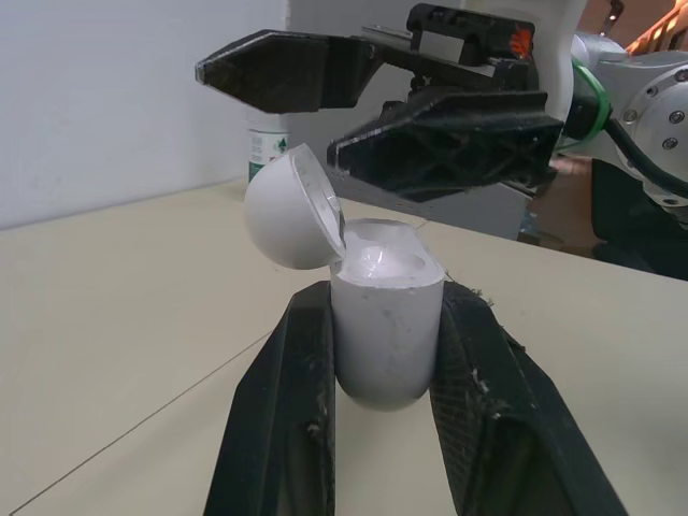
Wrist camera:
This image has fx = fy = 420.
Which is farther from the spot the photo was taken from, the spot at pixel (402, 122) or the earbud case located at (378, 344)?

The spot at pixel (402, 122)

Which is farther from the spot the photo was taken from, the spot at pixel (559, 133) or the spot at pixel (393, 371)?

The spot at pixel (559, 133)

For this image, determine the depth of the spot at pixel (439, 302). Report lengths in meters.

0.076 m

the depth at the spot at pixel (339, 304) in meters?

0.076 m

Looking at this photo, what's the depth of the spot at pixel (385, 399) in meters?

0.077 m

